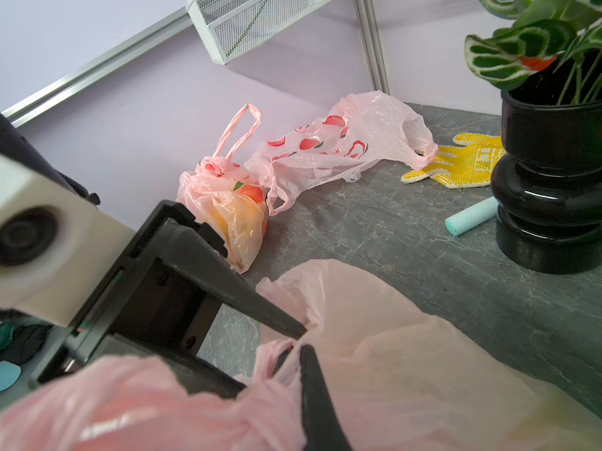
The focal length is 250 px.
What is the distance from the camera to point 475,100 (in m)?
0.53

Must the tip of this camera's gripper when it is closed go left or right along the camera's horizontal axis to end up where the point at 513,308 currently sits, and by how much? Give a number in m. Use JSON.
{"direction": "right", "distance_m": 0.222}

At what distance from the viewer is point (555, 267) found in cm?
27.1

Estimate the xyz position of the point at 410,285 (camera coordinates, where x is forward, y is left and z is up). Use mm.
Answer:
(333, -141, -71)

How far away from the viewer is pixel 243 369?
35.2 centimetres

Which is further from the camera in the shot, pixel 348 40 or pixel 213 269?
pixel 348 40

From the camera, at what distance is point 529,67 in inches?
7.10

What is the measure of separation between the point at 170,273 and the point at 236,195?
336 mm

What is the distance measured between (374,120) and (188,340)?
0.51m

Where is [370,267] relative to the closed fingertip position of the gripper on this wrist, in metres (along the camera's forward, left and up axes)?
(0.281, -0.103, -0.009)

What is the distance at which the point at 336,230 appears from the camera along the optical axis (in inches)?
18.03

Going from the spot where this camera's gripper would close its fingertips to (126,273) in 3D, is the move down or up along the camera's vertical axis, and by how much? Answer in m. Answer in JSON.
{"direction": "up", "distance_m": 0.026}

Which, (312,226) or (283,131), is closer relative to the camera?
(312,226)

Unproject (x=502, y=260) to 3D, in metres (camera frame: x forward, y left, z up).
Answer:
(0.307, -0.238, -0.039)

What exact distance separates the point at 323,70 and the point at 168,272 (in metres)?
0.69

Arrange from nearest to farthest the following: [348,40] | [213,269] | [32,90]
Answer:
[213,269] < [32,90] < [348,40]

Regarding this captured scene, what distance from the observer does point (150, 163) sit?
0.59m

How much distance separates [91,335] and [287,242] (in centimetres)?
38.4

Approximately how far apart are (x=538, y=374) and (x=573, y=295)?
0.09 m

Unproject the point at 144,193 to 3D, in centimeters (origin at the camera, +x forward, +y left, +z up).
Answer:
(61.1, 38.7, 7.4)

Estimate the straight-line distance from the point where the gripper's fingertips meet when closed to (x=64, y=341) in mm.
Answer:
109

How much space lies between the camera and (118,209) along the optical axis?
23.67 inches

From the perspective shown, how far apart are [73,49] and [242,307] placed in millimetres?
609

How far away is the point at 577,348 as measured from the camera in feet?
0.76

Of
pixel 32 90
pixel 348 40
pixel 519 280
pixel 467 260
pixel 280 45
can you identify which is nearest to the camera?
pixel 519 280

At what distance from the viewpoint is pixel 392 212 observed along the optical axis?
432 mm

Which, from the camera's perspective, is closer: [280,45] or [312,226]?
[312,226]
